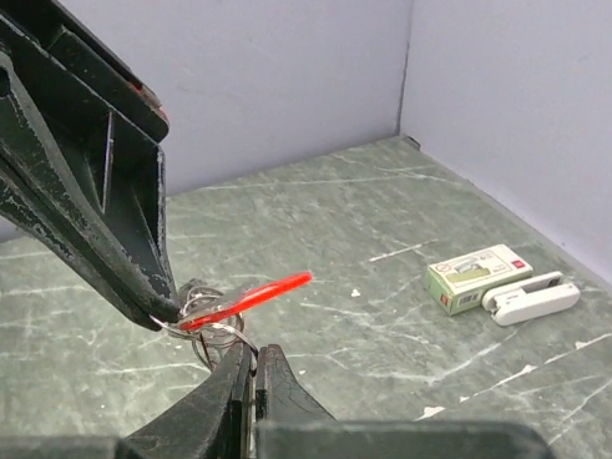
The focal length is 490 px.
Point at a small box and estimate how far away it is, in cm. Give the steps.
Position in the image: (459, 282)
Edges: (430, 293), (527, 263)
Apparent size = √((527 − 430)² + (293 − 263)²) = 102 px
Physical size ≈ 11.9 cm
Depth = focal length × physical size ÷ apparent size = 490 × 11.9 ÷ 102 = 57.2 cm
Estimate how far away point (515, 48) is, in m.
0.628
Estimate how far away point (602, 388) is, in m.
0.487
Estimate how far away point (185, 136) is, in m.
0.757
